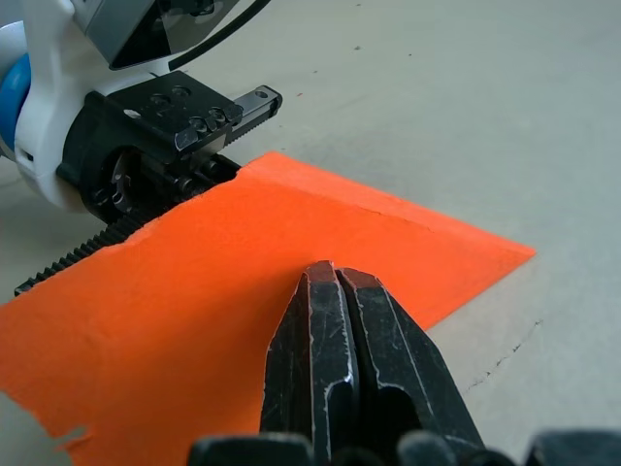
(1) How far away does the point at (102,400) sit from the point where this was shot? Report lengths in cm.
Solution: ~9.7 centimeters
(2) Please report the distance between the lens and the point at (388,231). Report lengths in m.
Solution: ~0.121 meters
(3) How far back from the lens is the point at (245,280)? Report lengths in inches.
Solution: ~4.3 inches
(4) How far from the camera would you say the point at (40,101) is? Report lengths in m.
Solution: ~0.113 meters
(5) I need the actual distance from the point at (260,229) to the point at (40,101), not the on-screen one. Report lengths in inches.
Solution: ~3.1 inches
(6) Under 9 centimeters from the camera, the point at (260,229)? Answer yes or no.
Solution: no
